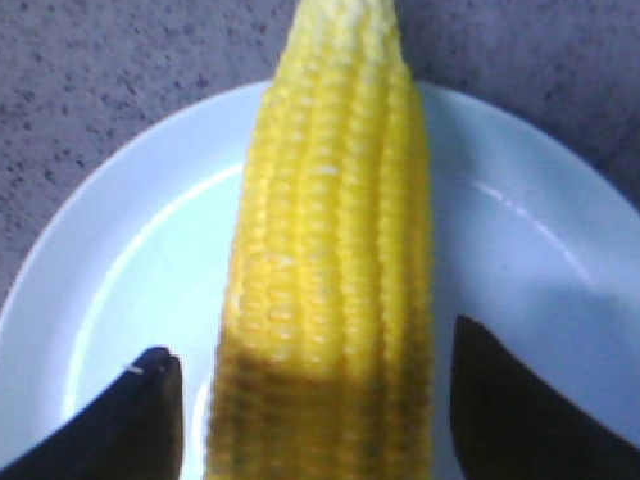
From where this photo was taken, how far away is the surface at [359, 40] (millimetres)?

approx. 132 millimetres

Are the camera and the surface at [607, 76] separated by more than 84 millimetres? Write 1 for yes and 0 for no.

1

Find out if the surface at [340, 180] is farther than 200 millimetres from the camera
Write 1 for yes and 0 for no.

0

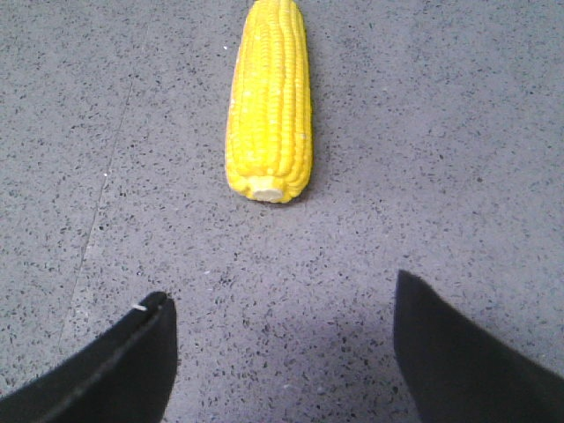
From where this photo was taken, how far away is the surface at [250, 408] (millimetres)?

approx. 216 millimetres

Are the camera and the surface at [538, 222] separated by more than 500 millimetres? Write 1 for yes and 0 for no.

0

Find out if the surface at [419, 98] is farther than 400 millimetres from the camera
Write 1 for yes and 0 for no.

0

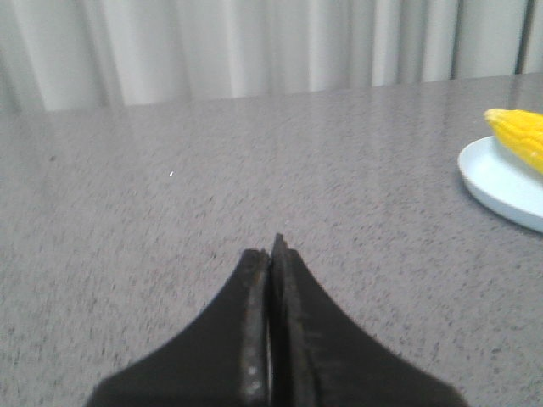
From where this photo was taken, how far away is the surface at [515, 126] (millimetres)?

approx. 399 millimetres

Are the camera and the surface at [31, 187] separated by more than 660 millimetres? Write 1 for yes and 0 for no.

0

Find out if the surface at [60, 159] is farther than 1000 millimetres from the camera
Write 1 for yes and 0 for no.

0

